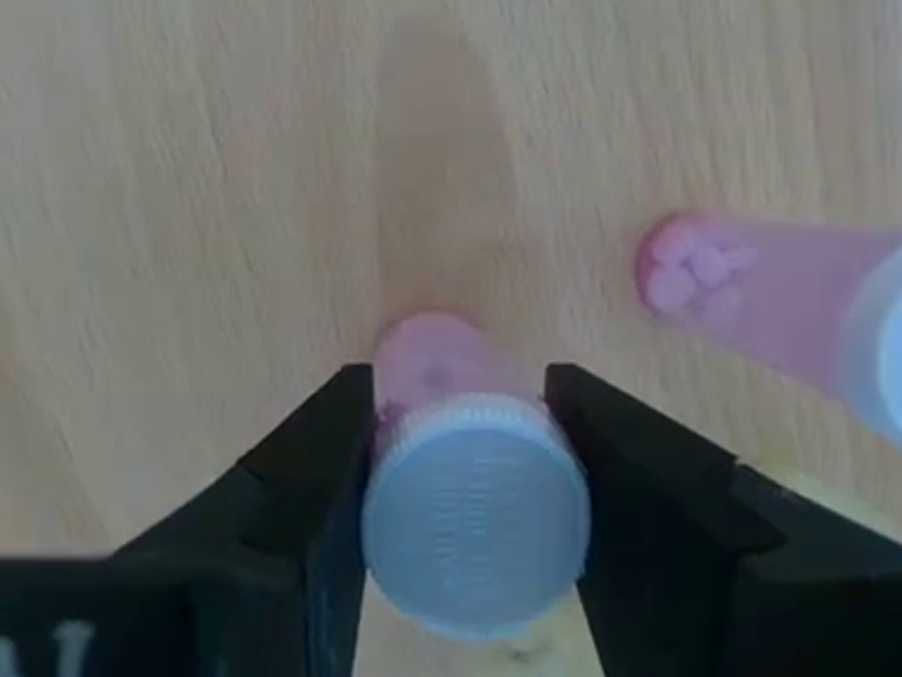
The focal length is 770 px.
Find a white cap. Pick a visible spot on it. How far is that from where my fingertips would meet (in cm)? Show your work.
Where the fingertips would meet: pixel (453, 414), depth ≈ 10.9 cm
White cap: pixel (477, 503), depth ≈ 8.2 cm
Forward = object depth − fingertip depth = 8.2 − 10.9 = -2.7 cm
Right of the fingertips ≈ 0.0 cm
Down from the fingertips ≈ 0.5 cm
Straight-line distance = √(forward² + right² + down²) = √((-2.7)² + 0.0² + 0.5²) = 2.7 cm
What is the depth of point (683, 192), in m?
0.142
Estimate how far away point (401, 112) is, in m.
0.131
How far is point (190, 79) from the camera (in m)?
0.125
